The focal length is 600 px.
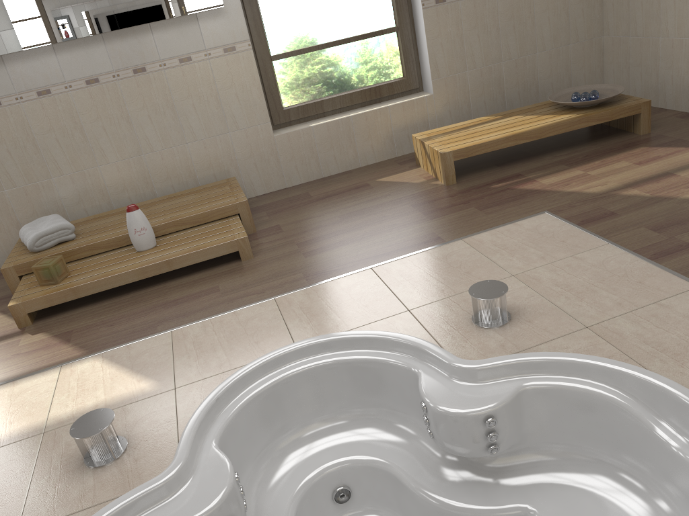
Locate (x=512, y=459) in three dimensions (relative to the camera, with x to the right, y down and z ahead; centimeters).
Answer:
(60, 72, 213)

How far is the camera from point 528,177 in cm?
367

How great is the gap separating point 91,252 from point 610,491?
293cm

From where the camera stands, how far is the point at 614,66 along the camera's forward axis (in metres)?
4.77

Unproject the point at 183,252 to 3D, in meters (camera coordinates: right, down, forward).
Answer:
(-0.88, -0.03, 3.28)

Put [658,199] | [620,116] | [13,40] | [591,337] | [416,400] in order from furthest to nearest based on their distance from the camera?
[620,116]
[13,40]
[658,199]
[416,400]
[591,337]

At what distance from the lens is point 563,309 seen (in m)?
2.31

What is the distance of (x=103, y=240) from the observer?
3.49 meters

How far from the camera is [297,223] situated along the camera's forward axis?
3744 millimetres

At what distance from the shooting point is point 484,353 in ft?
7.08

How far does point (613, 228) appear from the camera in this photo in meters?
2.84

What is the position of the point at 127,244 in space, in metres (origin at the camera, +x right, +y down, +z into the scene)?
(-1.29, -0.08, 3.54)

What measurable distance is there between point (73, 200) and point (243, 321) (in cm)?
205

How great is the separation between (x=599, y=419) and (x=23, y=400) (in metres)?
2.24

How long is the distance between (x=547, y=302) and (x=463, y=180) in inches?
64.3

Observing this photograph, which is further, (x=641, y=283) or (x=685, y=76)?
(x=685, y=76)

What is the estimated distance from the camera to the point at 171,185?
423 centimetres

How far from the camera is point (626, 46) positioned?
4580 millimetres

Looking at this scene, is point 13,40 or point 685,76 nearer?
point 13,40

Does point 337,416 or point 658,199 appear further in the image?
point 658,199

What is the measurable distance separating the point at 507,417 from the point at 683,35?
3.39 metres

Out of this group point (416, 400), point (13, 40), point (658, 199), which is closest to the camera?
point (416, 400)

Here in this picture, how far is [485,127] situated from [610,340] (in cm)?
232
